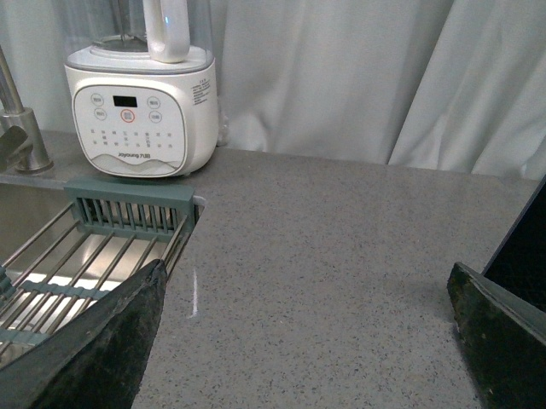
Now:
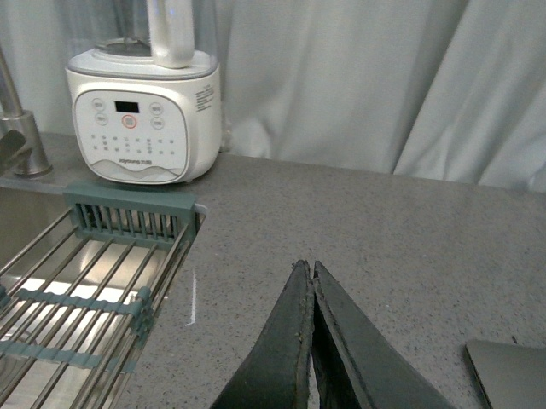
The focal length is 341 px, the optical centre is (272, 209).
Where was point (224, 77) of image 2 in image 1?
[220, 73]
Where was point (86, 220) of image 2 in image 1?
[87, 214]
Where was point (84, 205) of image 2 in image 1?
[85, 199]
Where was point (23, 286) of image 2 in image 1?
[27, 279]
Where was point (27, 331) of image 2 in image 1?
[31, 323]
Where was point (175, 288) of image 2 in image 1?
[175, 275]
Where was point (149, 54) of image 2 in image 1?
[146, 49]
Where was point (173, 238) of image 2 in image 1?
[173, 230]
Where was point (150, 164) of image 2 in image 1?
[149, 157]
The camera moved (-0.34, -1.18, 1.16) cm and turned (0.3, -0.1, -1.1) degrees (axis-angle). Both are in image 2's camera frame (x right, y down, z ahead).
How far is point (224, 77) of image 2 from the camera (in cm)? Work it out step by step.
Match in image 1: (220, 73)
Lens distortion: small
Without the rotation = (220, 73) rotated by (-0.3, 0.1, 1.1) degrees = (223, 74)
Disparity in y = 74 - 77 = -3 px, too small to triangulate
Depth by eye ≈ 59.6 cm
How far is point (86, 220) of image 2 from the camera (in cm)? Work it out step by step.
Match in image 1: (87, 214)
Lens distortion: small
Without the rotation = (87, 214) rotated by (-0.3, 0.1, 1.1) degrees = (88, 212)
Disparity in y = 212 - 220 = -8 px, too small to triangulate
Depth by eye ≈ 52.9 cm
